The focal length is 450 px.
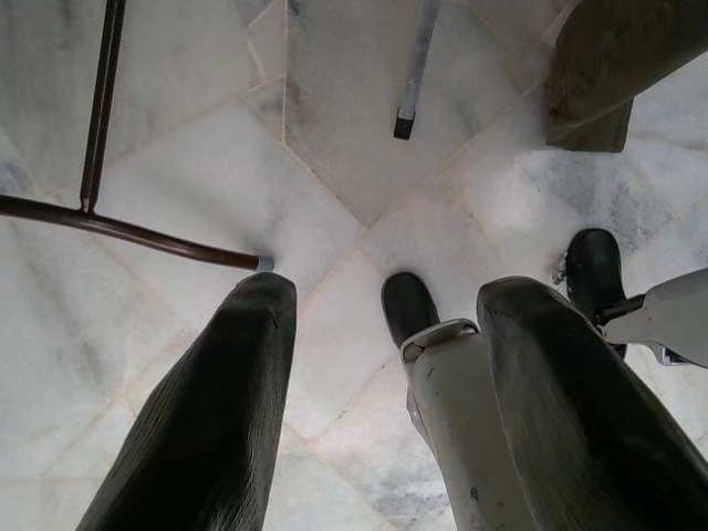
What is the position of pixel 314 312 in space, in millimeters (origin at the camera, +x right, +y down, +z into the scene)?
(-66, 69, 664)

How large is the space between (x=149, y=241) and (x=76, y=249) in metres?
0.193

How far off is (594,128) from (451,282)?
0.285m

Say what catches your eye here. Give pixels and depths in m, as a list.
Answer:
- tiled floor (333, 199): 0.646 m

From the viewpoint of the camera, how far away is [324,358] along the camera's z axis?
0.671m

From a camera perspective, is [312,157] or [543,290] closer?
[543,290]

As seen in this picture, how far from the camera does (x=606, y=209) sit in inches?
25.30

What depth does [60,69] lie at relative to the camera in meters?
0.634

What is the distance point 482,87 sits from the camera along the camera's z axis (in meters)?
0.627

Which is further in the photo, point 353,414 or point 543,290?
point 353,414

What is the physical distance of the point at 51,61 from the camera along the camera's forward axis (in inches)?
24.93

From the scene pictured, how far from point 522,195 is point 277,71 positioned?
1.268ft

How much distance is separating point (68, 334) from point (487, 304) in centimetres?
74.8

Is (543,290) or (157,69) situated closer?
(543,290)

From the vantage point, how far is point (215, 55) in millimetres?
629

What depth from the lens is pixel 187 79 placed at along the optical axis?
0.634m

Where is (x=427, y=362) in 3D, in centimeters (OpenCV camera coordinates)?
(5.1, 7.2, 33.9)

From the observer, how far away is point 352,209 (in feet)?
2.124
